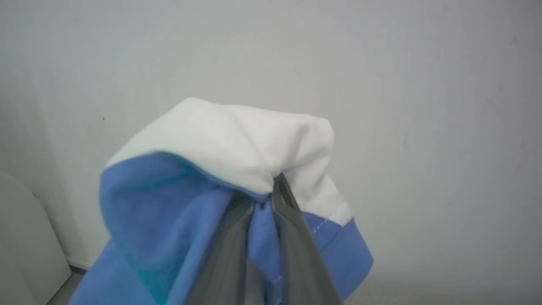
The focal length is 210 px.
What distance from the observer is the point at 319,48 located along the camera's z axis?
0.981 ft

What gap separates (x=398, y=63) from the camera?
289mm

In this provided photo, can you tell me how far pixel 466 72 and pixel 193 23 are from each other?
396mm

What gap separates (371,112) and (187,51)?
29.4 cm

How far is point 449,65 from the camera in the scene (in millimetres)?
278

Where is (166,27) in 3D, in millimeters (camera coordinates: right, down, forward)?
(-154, -180, 311)

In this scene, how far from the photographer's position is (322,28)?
29.2 centimetres

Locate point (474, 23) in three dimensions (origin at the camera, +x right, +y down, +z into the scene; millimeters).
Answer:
(272, -163, 259)

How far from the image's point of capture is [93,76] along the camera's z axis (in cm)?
35.5

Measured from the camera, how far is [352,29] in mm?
286

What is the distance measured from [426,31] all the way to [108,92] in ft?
1.662

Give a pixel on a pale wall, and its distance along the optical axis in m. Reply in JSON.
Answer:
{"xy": [423, 84], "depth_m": 0.292}

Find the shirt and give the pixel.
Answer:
(219,135)

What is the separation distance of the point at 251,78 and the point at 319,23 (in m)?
0.122

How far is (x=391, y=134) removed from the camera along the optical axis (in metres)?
0.324

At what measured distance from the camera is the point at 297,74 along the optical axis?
12.42 inches
